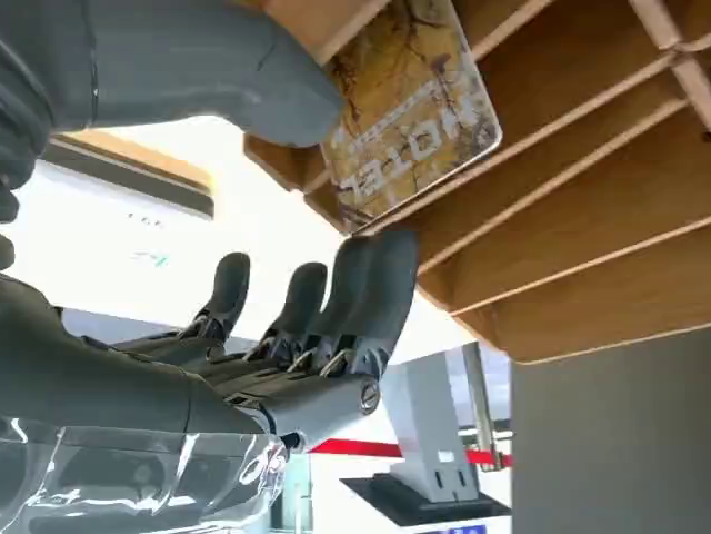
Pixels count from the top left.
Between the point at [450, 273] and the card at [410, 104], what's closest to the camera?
The card at [410, 104]
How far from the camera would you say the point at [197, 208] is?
297 mm
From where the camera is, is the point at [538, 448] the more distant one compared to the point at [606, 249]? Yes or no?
Yes
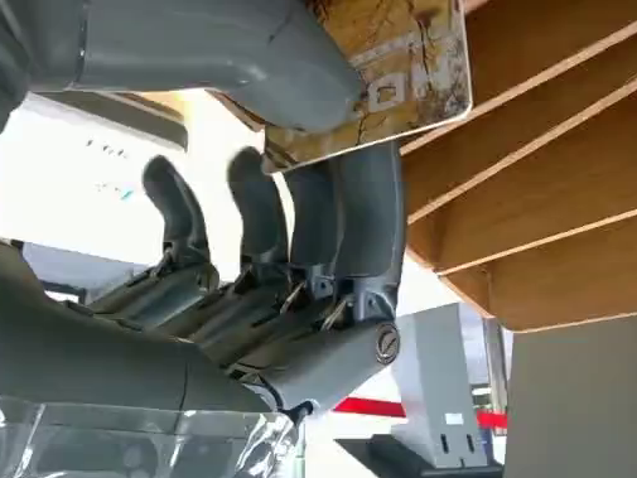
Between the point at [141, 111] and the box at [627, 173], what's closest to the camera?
The box at [627, 173]
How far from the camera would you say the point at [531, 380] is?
274 mm
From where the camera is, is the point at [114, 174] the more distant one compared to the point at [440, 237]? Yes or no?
Yes
